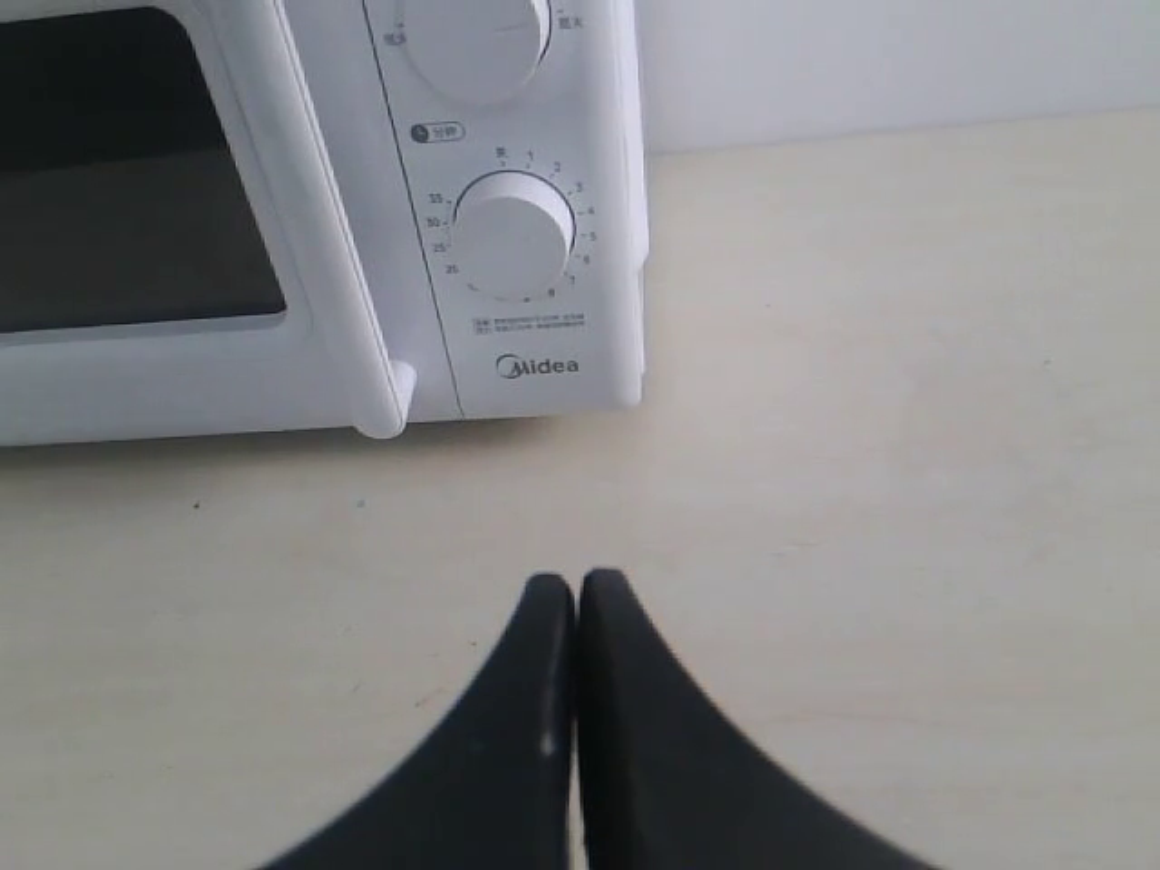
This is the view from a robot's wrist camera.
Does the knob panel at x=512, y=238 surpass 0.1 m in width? No
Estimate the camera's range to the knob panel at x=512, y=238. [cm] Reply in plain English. The camera is separated from the knob panel at x=512, y=238 by 33.5 cm.
